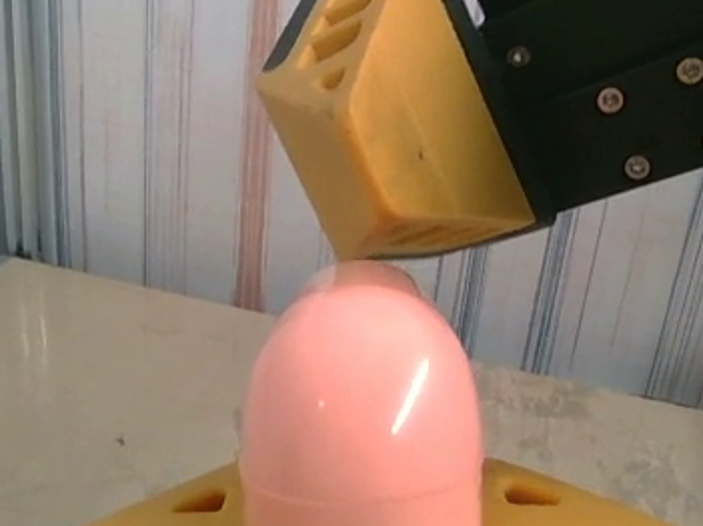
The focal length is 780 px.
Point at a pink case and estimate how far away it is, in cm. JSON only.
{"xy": [361, 453], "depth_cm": 6.0}
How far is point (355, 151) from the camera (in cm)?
9.9
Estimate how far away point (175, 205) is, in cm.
80.8
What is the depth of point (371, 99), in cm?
10.5
